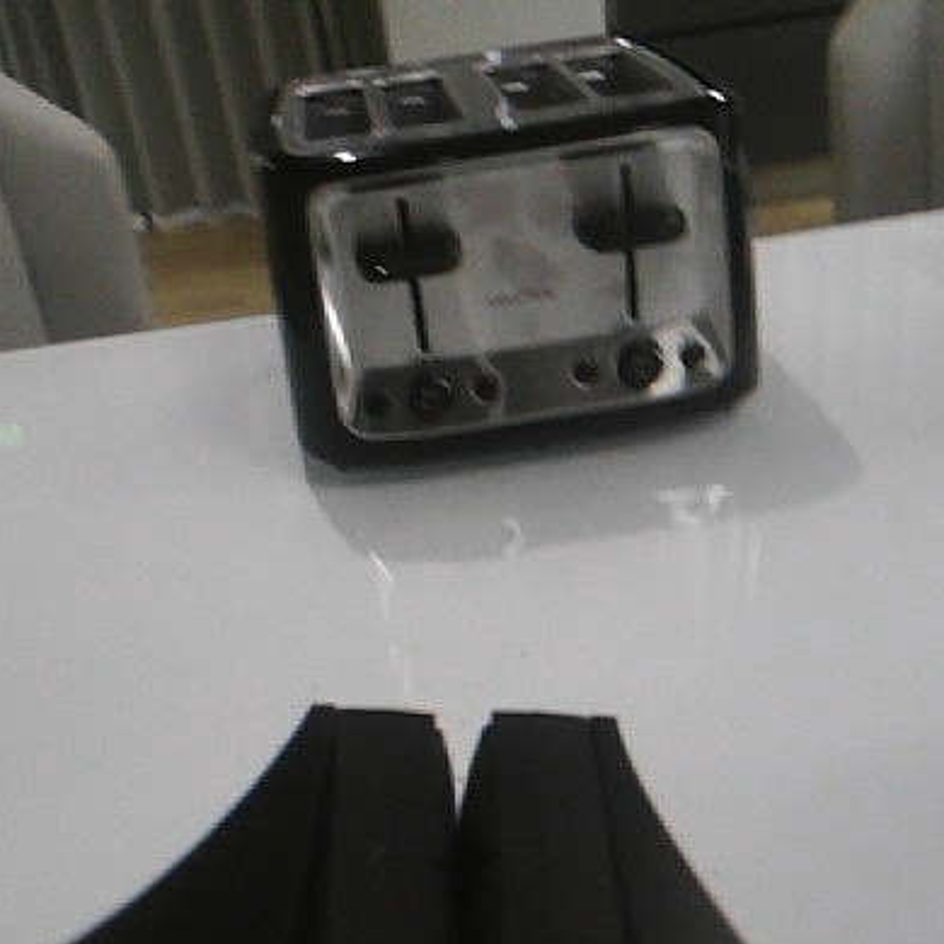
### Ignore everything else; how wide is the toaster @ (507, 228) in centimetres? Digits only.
24.6

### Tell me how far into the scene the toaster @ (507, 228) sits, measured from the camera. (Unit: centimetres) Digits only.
61.0

